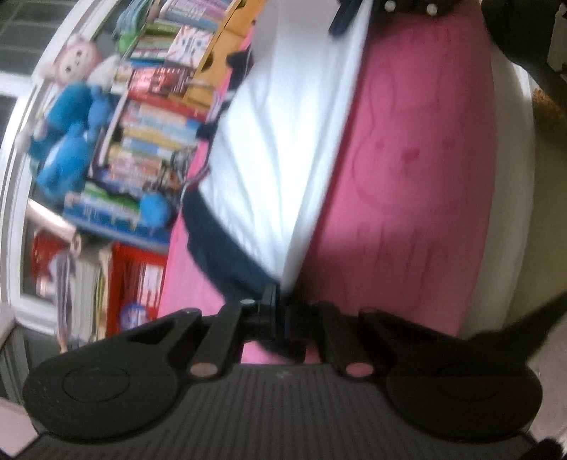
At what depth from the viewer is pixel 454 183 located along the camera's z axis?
0.244ft

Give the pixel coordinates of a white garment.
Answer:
(276, 142)

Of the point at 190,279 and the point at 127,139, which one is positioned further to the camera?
the point at 127,139

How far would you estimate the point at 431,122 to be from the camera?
86 mm

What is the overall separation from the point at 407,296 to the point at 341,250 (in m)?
0.039

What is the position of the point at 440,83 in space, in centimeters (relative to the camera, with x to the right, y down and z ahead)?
(6.6, -6.1, 8.3)

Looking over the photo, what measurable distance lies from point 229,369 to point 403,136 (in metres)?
0.105

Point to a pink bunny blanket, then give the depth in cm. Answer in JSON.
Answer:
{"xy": [408, 159], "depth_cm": 9.3}

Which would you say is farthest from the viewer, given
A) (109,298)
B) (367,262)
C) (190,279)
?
(109,298)

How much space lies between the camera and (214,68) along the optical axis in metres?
0.539

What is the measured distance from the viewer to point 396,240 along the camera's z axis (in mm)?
90

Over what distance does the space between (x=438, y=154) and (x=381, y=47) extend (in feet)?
0.281

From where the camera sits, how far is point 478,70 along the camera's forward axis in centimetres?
6.8

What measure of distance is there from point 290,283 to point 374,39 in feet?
0.508

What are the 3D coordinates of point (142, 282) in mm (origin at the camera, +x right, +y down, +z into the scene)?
(-322, 124, 537)

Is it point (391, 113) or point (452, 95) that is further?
point (391, 113)

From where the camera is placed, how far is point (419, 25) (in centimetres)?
9.5

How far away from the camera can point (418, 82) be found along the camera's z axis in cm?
9.4

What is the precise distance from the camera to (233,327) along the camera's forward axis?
0.081m
